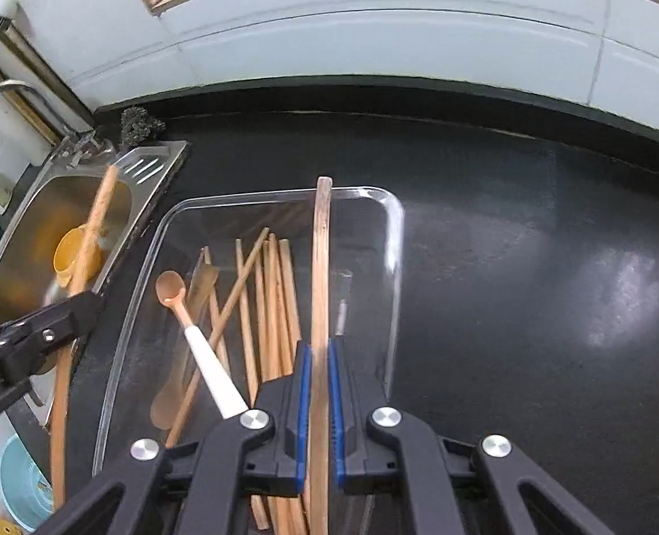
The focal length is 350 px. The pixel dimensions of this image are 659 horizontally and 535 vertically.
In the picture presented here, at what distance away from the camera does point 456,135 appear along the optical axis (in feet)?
1.018

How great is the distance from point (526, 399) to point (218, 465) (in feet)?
0.689

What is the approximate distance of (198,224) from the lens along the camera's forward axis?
11.85 inches

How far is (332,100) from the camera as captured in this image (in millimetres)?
354

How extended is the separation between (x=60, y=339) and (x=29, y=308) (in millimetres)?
657

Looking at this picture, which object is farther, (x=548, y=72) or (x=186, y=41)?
(x=186, y=41)

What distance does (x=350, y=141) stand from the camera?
34.1 centimetres

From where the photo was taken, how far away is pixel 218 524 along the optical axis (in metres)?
0.047

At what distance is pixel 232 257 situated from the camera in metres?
0.305

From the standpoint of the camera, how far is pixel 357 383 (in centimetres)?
9.9

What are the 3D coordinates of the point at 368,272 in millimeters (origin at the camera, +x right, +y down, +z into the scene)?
(30, 3, 270)

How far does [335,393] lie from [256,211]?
21.0 centimetres

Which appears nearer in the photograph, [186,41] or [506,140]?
[506,140]

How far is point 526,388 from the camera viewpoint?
0.658 feet

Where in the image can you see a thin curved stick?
[319, 256]

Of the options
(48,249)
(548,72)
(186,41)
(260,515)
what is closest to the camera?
(260,515)

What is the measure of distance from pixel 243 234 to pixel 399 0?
9.79 inches

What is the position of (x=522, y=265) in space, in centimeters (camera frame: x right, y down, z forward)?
(14.6, -0.2, 23.9)
